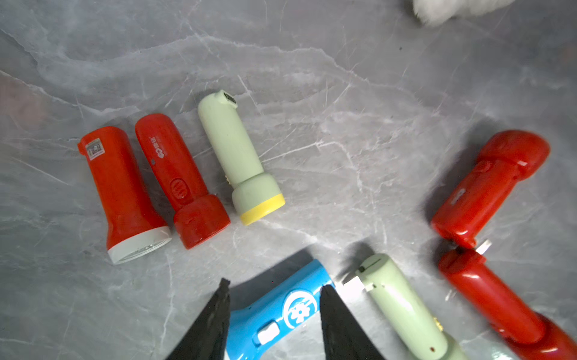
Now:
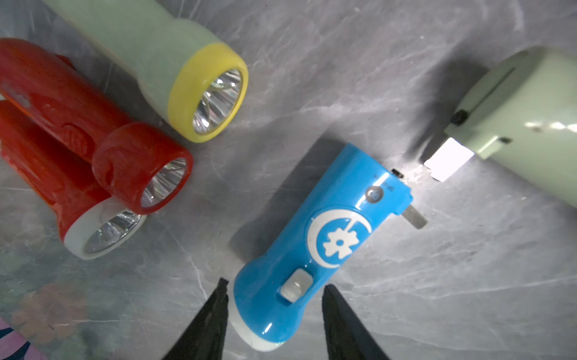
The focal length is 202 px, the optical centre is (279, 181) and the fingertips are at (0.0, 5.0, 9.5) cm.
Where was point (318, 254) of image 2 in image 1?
[287, 315]
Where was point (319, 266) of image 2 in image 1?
[284, 324]
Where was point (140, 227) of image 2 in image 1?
[149, 252]
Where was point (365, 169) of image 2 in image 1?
[323, 275]
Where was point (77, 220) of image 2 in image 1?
[134, 235]
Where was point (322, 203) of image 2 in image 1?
[298, 286]
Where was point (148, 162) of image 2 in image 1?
[213, 221]
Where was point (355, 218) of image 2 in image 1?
[312, 300]
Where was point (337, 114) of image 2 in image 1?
[313, 241]
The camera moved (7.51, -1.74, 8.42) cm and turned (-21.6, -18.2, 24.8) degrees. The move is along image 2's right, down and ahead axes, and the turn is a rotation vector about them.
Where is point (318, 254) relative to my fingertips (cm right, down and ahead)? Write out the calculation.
Same point in image 1: (287, 315)
Lens distortion: small
Corrected for the turn = (287, 315) rotated by (21.6, 18.2, -24.8) degrees = (385, 205)
Disparity in x = 385 − 318 = 67 px
Pixels from centre = 385 − 279 = 106 px
Depth = (focal length × move right − pixels from centre × move ahead) ÷ disparity = (202 × 7.51 − 106 × 8.42) ÷ 67 = (1517.02 − 892.52) ÷ 67 = 624.5 ÷ 67 = 9.3 cm
Right of the camera ≈ 1.8 cm
Down from the camera ≈ 3.2 cm
Offset = (right, down, depth) − fingertips = (1.8, 3.2, 9.3) − (0.0, 5.0, 9.5) = (1.8, -1.8, -0.2) cm
Would the fingertips close on that exact spot? maybe
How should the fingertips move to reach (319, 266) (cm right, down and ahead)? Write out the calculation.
Same point in image 1: (284, 324)
Lens distortion: small
Corrected for the turn = (284, 324) rotated by (21.6, 18.2, -24.8) degrees = (385, 213)
Disparity in x = 385 − 319 = 66 px
Pixels from centre = 385 − 279 = 106 px
Depth = (focal length × move right − pixels from centre × move ahead) ÷ disparity = (202 × 7.51 − 106 × 8.42) ÷ 66 = (1517.02 − 892.52) ÷ 66 = 624.5 ÷ 66 = 9.5 cm
Right of the camera ≈ 1.9 cm
Down from the camera ≈ 3.8 cm
Offset = (right, down, depth) − fingertips = (1.9, 3.8, 9.5) − (0.0, 5.0, 9.5) = (1.9, -1.2, 0.0) cm
Would the fingertips close on that exact spot? maybe
